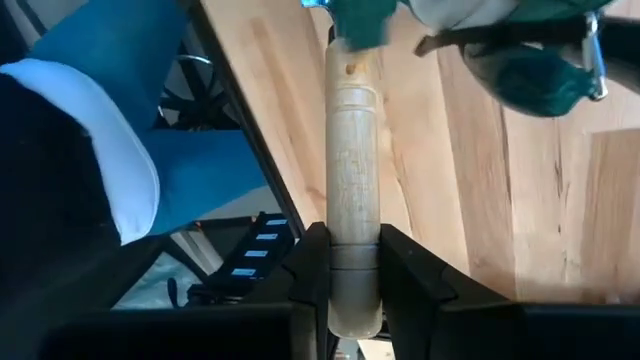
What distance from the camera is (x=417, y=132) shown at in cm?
29.4

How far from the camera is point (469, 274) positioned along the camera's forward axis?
368 mm

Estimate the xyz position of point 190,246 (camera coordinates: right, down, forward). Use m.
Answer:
(-0.912, 0.448, 2.164)

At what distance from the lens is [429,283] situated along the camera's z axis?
0.212ft

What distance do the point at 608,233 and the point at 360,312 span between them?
323mm

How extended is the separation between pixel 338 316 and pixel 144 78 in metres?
0.781

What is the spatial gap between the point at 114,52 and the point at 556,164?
0.783m

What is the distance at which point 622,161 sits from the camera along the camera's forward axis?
0.843ft

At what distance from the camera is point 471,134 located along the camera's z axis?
11.07 inches

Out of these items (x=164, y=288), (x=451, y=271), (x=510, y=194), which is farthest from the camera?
(x=164, y=288)

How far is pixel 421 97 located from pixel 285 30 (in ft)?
0.432

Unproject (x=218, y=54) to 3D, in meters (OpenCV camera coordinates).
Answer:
(-0.105, -0.123, 0.314)

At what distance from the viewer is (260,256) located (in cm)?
57.7

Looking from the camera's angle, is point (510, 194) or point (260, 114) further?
point (260, 114)

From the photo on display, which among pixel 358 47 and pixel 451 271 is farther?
pixel 358 47

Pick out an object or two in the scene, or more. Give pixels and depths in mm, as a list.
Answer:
- wooden tool handle [352, 249]: 94 mm

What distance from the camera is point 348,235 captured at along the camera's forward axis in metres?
0.095

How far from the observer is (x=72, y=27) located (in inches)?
25.48
